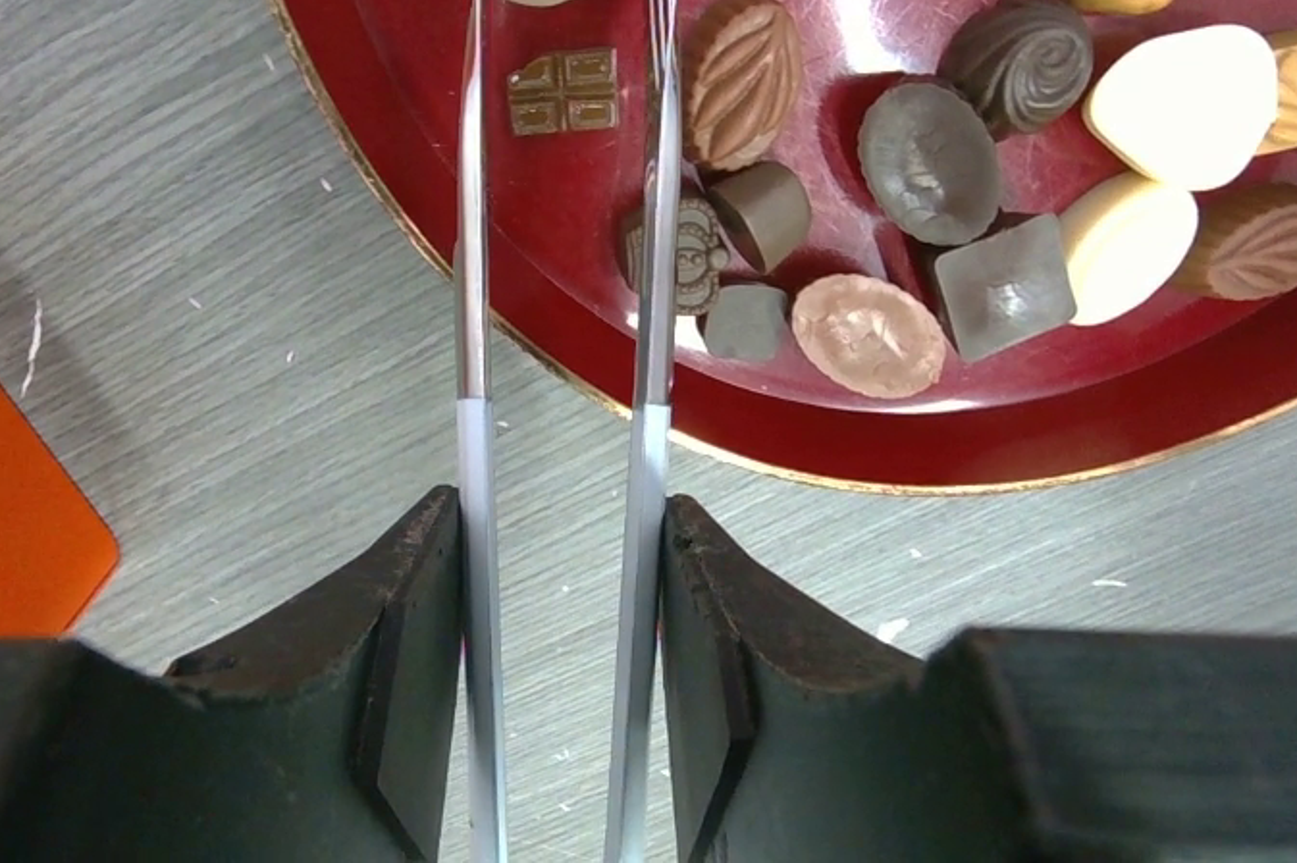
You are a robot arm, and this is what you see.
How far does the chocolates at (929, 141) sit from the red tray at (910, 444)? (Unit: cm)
about 7.2 cm
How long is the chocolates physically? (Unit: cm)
about 3.7 cm
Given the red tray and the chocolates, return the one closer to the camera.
the chocolates
